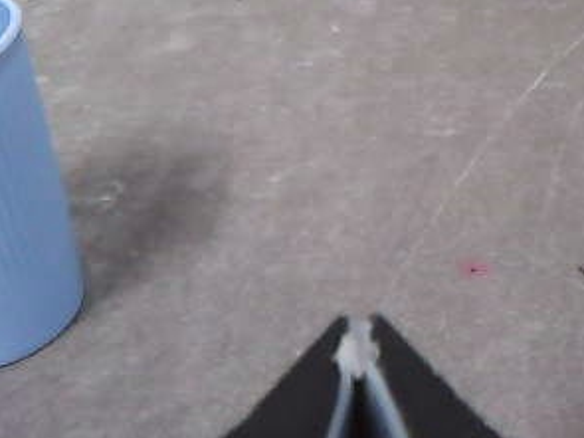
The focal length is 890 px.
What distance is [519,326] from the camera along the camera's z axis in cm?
27.8

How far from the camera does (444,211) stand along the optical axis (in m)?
0.33

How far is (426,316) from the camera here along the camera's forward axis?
28.9 centimetres

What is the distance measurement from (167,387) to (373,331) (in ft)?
0.60

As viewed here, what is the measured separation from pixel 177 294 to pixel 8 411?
6.5 centimetres

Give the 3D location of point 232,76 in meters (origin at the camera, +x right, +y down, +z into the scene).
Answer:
(-0.029, -0.070, 0.436)

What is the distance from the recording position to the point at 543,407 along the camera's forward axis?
25.4 cm

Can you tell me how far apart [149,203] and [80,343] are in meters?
0.07

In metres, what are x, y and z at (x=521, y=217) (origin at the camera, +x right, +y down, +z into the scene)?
(0.083, -0.001, 0.317)

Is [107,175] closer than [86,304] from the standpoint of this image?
No

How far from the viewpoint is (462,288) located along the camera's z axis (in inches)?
11.64

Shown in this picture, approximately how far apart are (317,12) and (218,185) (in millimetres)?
151

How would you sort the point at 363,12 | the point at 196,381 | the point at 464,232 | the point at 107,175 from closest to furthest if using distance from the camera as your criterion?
the point at 196,381, the point at 464,232, the point at 107,175, the point at 363,12

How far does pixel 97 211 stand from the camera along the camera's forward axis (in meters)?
0.37

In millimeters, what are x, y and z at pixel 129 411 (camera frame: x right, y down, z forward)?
(-49, 59, 283)

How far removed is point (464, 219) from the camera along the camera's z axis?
12.69 inches

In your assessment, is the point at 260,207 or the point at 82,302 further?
the point at 260,207

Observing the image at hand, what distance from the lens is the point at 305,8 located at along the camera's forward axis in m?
0.48

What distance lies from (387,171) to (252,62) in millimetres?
122

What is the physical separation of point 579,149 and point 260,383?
6.14 inches

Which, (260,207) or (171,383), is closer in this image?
(171,383)

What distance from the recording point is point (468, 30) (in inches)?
16.93

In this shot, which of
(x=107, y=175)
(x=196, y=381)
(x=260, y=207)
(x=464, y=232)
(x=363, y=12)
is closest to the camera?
(x=196, y=381)
